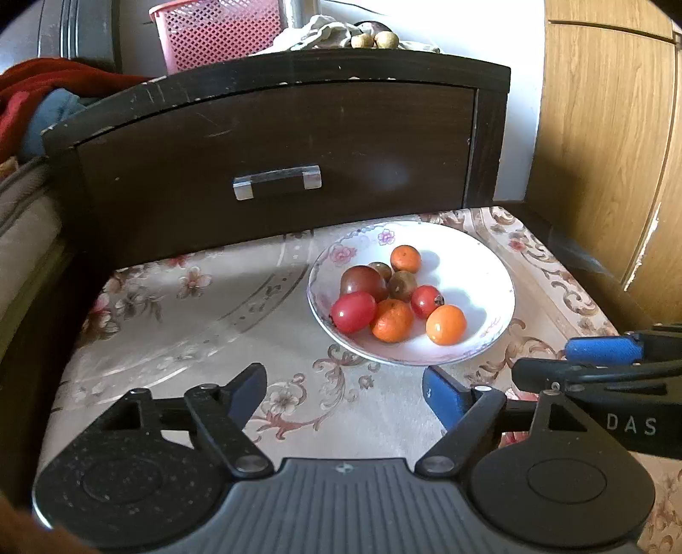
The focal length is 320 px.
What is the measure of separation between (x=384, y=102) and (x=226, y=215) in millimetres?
210

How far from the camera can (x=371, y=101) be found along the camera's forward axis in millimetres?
281

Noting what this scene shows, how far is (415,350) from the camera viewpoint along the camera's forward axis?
0.246 meters

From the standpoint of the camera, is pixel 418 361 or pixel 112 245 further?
pixel 112 245

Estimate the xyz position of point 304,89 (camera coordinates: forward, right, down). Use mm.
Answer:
(261, -38, -201)

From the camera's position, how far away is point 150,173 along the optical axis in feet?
0.911

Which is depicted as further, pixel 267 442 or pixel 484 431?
pixel 267 442

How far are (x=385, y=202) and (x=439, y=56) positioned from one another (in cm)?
18.6

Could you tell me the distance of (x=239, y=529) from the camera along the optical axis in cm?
4.0

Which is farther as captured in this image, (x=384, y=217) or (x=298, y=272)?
(x=384, y=217)

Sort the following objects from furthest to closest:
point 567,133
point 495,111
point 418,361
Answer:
point 567,133
point 495,111
point 418,361

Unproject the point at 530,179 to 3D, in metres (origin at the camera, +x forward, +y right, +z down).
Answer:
(0.804, 0.576, -0.354)

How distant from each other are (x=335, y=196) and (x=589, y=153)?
688mm

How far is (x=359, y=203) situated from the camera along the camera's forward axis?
0.355 m

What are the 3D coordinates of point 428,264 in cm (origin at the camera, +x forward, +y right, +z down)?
(32.1, 8.9, -3.1)

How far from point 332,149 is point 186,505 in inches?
12.92

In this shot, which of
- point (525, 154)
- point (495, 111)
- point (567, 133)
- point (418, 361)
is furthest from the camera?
point (525, 154)

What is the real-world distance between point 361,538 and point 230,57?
0.546m

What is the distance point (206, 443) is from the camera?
0.070m

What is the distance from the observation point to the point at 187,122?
0.839 ft

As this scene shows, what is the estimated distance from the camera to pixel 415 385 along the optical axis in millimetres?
235

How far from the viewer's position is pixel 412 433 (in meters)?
0.207

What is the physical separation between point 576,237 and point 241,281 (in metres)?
0.817
